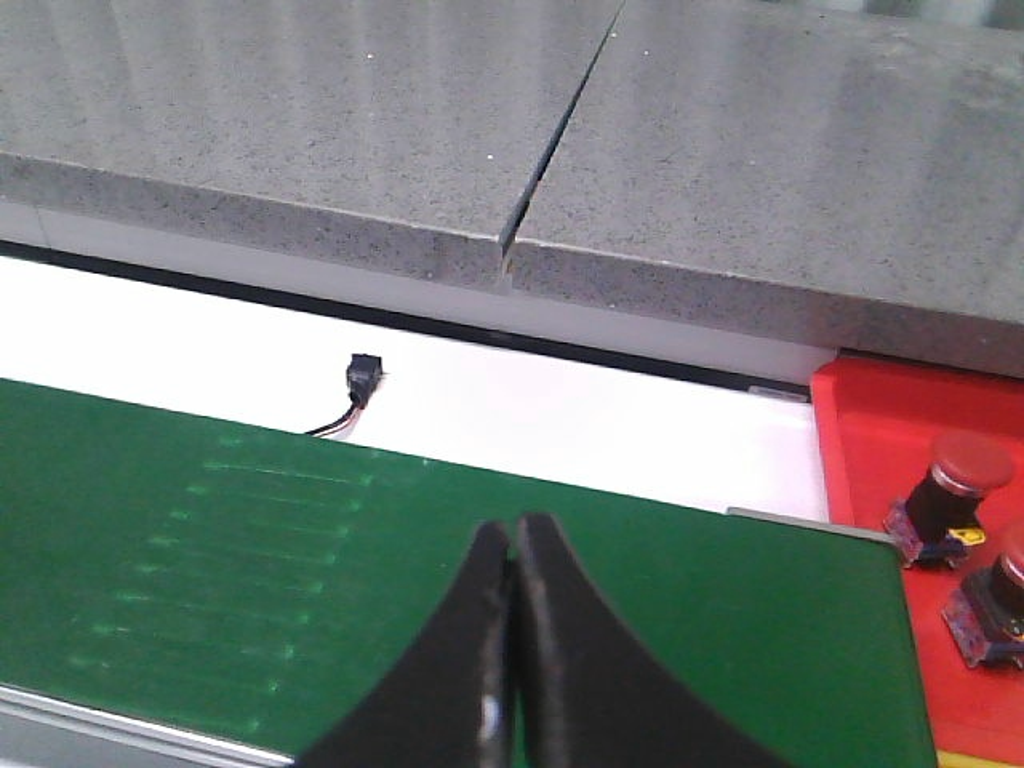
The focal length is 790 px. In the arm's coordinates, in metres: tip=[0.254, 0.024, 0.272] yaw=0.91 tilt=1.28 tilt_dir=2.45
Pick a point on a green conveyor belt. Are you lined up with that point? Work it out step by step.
Green conveyor belt: pixel (215, 576)
Spot straight below the gripper: below the image
Offset right in the image ≈ -0.111 m
Offset up in the image ≈ 0.135 m
Image right, in the arm's axes = (cos(yaw), sin(yaw)) = (cos(0.91), sin(0.91)) = (0.614, 0.790)
Image up, in the arm's axes = (-sin(yaw), cos(yaw)) = (-0.790, 0.614)
Move = offset right × image right + offset up × image up = -0.111 × (0.614, 0.790) + 0.135 × (-0.790, 0.614) = (-0.175, -0.005) m
Target = tip + move = (0.254, 0.024) + (-0.175, -0.005) = (0.079, 0.019) m
Length of the move = √((-0.175)² + (-0.005)²) = 0.175 m
Lined up (within 0.02 m)? 0.175 ≥ 0.02, so no
